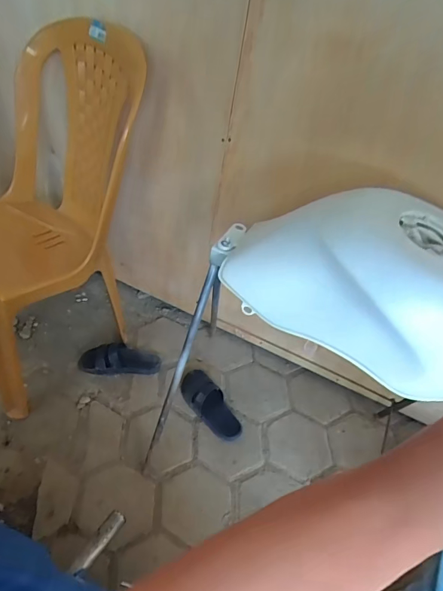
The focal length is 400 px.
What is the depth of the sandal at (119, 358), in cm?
129.7
